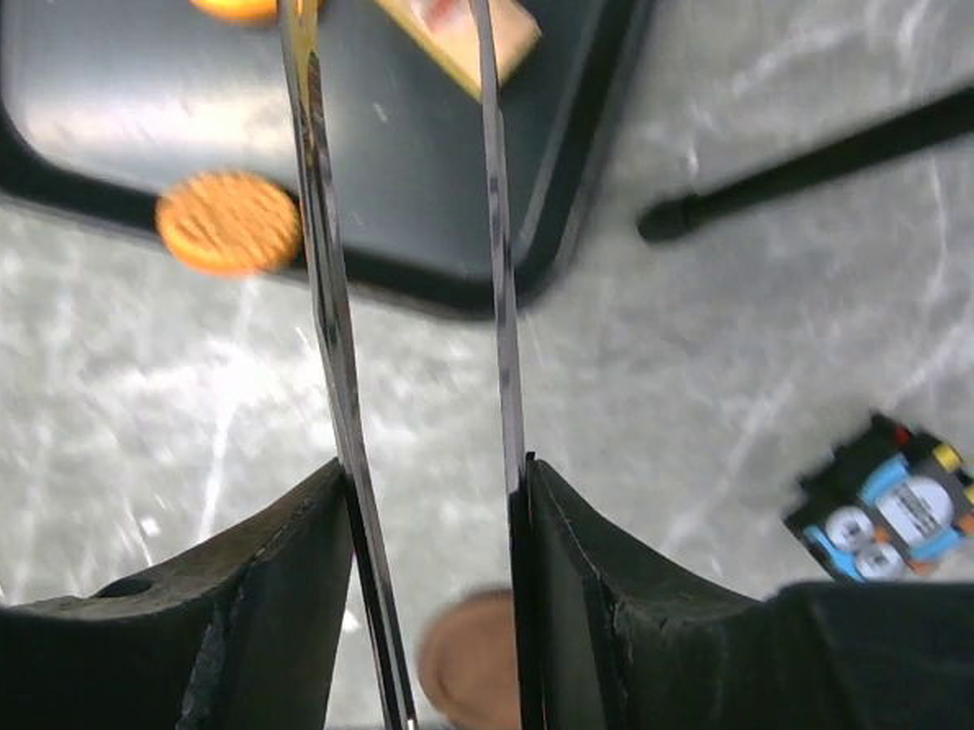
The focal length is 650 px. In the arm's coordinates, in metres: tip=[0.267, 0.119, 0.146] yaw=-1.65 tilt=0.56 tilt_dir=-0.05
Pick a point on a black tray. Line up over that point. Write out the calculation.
Black tray: pixel (74, 107)
Spot straight below the gripper: (460, 336)
Error right in the image ≈ -0.148 m
Error up in the image ≈ 0.093 m
Image right, in the arm's axes = (cos(yaw), sin(yaw)) = (cos(-1.65), sin(-1.65)) = (-0.079, -0.997)
Image up, in the arm's axes = (-sin(yaw), cos(yaw)) = (0.997, -0.079)
Move = error right × image right + error up × image up = -0.148 × (-0.079, -0.997) + 0.093 × (0.997, -0.079) = (0.104, 0.140) m
Target = tip + move = (0.267, 0.119) + (0.104, 0.140) = (0.371, 0.259) m
Length of the move = √(0.104² + 0.140²) = 0.174 m
Already lined up (within 0.02 m)? 0.174 ≥ 0.02, so no
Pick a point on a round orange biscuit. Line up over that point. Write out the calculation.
Round orange biscuit: pixel (226, 221)
Spot straight below the gripper: (460, 336)
Error right in the image ≈ -0.082 m
Error up in the image ≈ 0.051 m
Image right, in the arm's axes = (cos(yaw), sin(yaw)) = (cos(-1.65), sin(-1.65)) = (-0.079, -0.997)
Image up, in the arm's axes = (-sin(yaw), cos(yaw)) = (0.997, -0.079)
Move = error right × image right + error up × image up = -0.082 × (-0.079, -0.997) + 0.051 × (0.997, -0.079) = (0.057, 0.078) m
Target = tip + move = (0.267, 0.119) + (0.057, 0.078) = (0.324, 0.197) m
Length of the move = √(0.057² + 0.078²) = 0.097 m
Already lined up (within 0.02 m)? 0.097 ≥ 0.02, so no
